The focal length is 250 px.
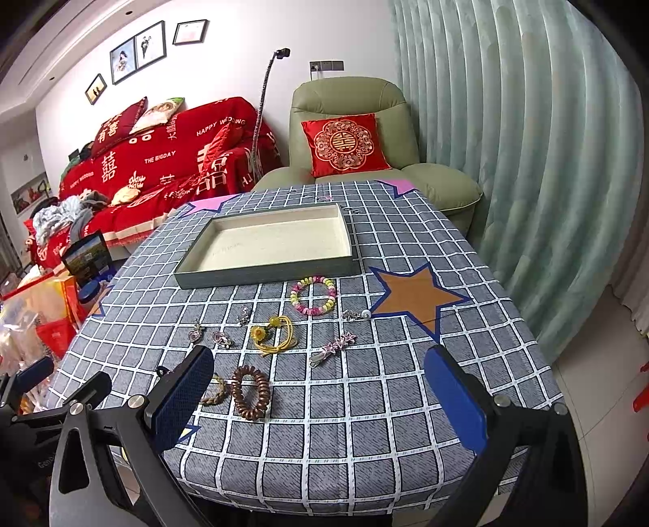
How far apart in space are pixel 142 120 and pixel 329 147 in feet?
5.223

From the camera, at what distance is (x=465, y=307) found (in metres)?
0.301

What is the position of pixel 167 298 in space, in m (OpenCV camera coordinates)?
(-0.254, 0.036, 0.368)

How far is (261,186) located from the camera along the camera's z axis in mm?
960

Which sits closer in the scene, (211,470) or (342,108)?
(211,470)

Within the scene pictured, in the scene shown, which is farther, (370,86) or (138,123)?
(138,123)

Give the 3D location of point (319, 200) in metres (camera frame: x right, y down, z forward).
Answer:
(0.005, -0.197, 0.624)

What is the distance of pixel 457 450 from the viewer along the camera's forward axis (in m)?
0.163

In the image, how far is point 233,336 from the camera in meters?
0.303

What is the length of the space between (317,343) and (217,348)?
4.95 inches

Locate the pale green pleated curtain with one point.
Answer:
(527,162)

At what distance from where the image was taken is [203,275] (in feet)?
1.190

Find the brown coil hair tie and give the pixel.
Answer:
(250,391)

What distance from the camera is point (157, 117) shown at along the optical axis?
1.330 metres

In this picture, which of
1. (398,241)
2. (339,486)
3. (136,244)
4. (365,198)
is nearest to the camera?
(339,486)

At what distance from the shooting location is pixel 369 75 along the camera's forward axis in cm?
144.5

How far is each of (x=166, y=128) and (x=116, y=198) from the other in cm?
67.8

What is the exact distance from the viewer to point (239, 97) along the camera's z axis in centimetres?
142.6

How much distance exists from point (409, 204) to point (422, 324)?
1.282ft
